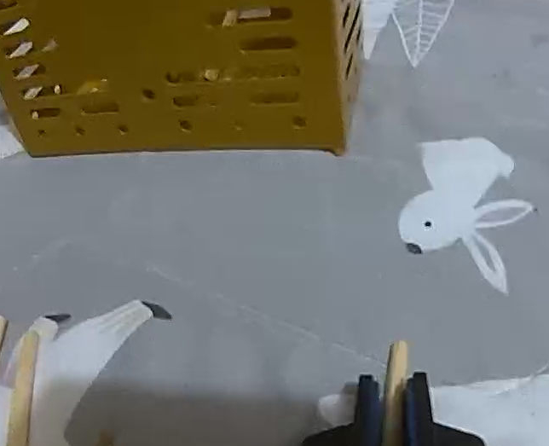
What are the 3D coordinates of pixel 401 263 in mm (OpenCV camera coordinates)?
(36, 12, 148)

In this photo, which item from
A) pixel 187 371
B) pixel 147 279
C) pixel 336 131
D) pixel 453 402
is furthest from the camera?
pixel 336 131

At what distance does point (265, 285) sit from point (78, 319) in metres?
0.06

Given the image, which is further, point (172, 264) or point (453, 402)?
point (172, 264)

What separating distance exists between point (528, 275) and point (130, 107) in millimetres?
155

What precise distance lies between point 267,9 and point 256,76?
1.00 inches

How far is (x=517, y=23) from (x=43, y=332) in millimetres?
250

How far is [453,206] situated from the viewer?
15.9 cm

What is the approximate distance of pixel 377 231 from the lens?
15.8 cm

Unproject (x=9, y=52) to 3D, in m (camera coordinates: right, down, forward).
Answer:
(-0.113, -0.070, 0.191)

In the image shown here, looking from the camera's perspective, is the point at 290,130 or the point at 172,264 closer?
the point at 172,264

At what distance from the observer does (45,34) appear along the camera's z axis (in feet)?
0.59

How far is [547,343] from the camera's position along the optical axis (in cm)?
12.1

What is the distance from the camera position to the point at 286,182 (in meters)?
0.18

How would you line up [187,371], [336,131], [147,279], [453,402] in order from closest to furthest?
[453,402] → [187,371] → [147,279] → [336,131]

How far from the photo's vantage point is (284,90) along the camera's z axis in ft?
0.58

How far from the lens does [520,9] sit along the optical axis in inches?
9.55

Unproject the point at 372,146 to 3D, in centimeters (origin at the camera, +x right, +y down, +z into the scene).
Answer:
(3.5, -2.8, 18.6)

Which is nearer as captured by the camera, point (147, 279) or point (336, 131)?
point (147, 279)

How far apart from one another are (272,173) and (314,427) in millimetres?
94

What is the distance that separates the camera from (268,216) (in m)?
0.17

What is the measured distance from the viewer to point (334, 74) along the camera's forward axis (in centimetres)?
17.0

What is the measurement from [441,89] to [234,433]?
6.08 inches
